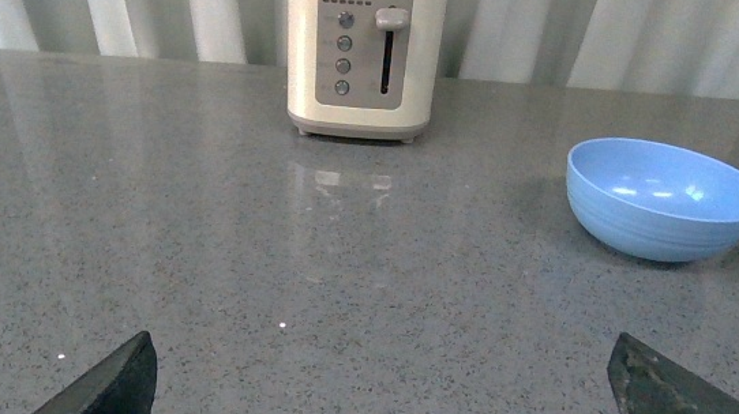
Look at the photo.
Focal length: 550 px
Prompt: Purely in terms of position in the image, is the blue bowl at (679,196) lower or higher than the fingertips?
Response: higher

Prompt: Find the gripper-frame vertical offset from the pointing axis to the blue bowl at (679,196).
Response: down: 11.9 cm

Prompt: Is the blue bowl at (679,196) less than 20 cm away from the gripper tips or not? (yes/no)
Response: no

